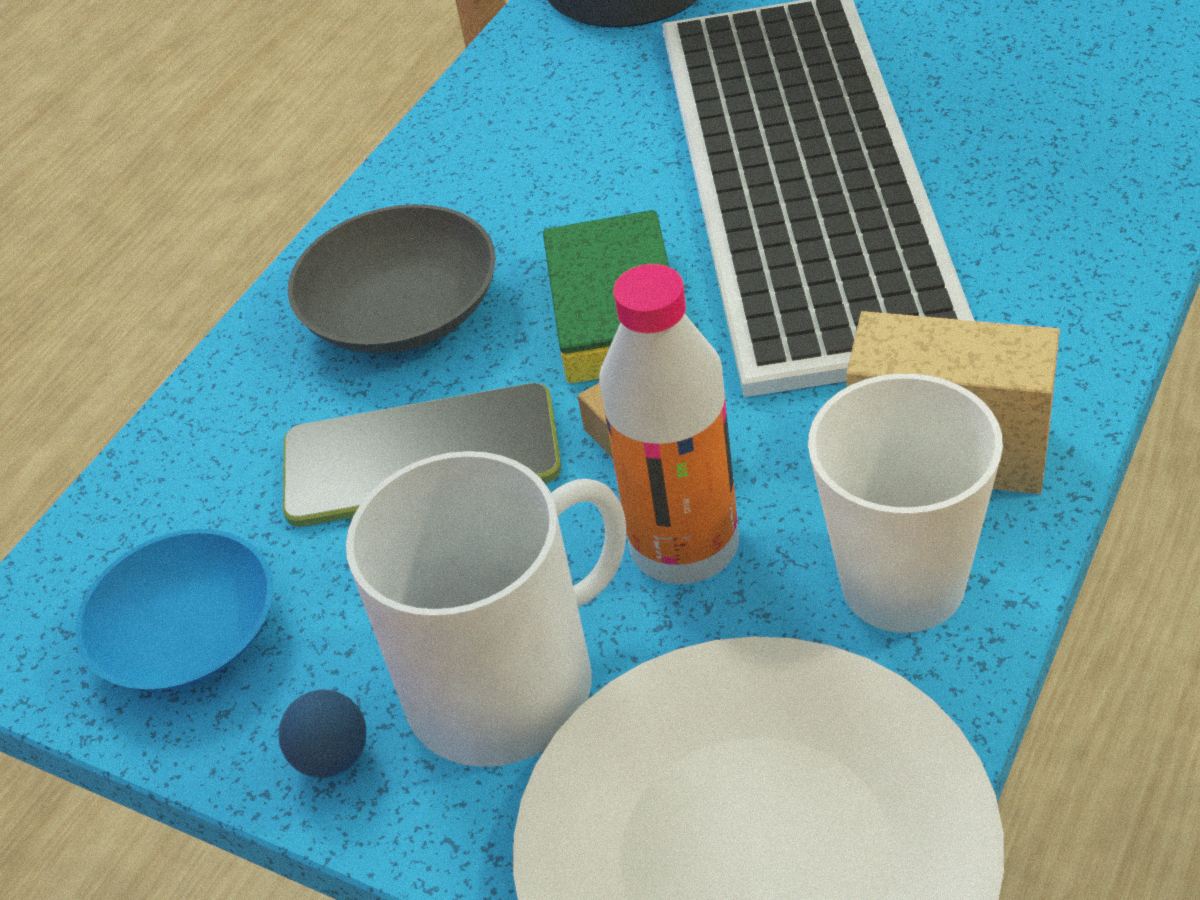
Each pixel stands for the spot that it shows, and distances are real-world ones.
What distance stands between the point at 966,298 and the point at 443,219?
0.311 meters

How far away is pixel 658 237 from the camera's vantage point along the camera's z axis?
0.948 metres

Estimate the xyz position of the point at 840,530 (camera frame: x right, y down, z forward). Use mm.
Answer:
(107, 36, 731)

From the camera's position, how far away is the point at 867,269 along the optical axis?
0.925m

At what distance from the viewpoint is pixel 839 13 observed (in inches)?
43.42

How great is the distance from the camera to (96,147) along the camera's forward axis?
2.570m

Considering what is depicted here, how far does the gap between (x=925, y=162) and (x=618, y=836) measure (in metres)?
0.492

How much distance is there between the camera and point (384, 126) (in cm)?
251.0

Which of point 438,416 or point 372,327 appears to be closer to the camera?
point 438,416

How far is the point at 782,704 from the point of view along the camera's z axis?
2.441 feet

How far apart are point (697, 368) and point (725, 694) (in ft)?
0.491

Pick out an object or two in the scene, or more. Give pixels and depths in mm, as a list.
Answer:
- keyboard (804, 188): 981 mm
- ball (322, 733): 733 mm

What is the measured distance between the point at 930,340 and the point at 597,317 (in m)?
0.195

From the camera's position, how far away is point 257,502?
2.905ft

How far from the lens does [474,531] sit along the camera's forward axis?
2.517 ft

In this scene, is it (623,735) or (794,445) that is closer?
(623,735)

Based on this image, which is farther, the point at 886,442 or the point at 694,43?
the point at 694,43

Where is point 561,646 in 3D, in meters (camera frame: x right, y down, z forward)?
(-0.017, 0.086, 0.724)
